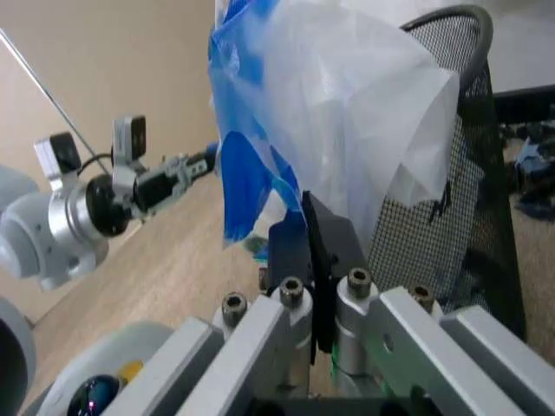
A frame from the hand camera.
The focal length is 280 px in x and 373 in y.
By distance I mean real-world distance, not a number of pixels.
Prompt: Next, the distance between the spot at x=79, y=59 and the spot at x=441, y=19. Tell me briefly.
Response: Roughly 82.6 inches.

Prompt: Please tell me whether the spot at x=80, y=191 or the spot at x=133, y=104 is farther from the camera. Tell me briefly.
Response: The spot at x=133, y=104 is further away.

Prompt: Of the two, the spot at x=165, y=256 and the spot at x=540, y=107, which is closest to the camera? Tell me briefly.
Response: The spot at x=540, y=107 sits closer.

Prompt: From where this photo was taken, how far away is the spot at x=441, y=19? Tell me briefly.
Response: Its depth is about 10.7 inches.

Prompt: hey which is further back, the spot at x=79, y=59 or the spot at x=514, y=87
Tell me briefly.
Response: The more distant is the spot at x=79, y=59.

Prompt: Compute the norm of the vector from the spot at x=165, y=256 to the spot at x=80, y=191. Tell me briefly.
Response: About 39.6 inches apart.

